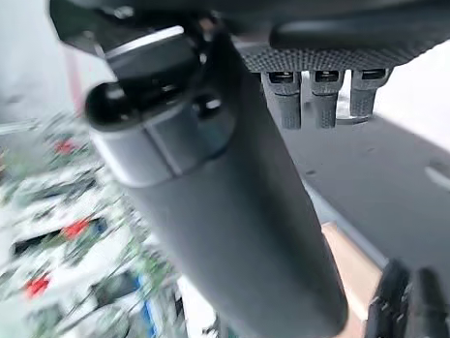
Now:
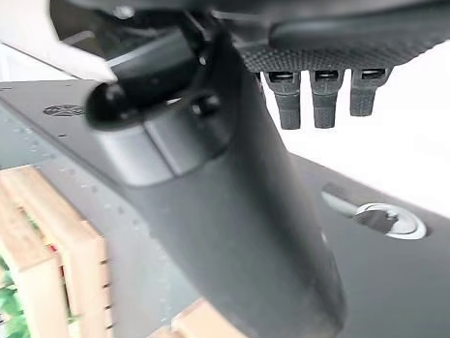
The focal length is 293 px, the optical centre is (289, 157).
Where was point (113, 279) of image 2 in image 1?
hidden
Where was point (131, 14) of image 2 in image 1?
on the gripper
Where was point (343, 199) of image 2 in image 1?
[446, 177]
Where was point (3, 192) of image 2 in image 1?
hidden
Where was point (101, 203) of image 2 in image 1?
hidden
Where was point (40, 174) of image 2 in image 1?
hidden
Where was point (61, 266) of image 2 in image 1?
hidden
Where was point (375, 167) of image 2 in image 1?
out of view
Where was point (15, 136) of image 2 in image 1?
hidden
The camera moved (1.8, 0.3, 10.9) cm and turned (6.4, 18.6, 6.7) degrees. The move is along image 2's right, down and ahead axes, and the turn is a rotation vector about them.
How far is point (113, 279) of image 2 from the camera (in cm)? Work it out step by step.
Match in image 1: hidden, so can't triangulate
Depth by eye ≈ 60.5 cm
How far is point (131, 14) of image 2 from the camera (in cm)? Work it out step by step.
Match in image 1: it moves with the camera, so can't triangulate
Depth by eye ≈ 5.1 cm
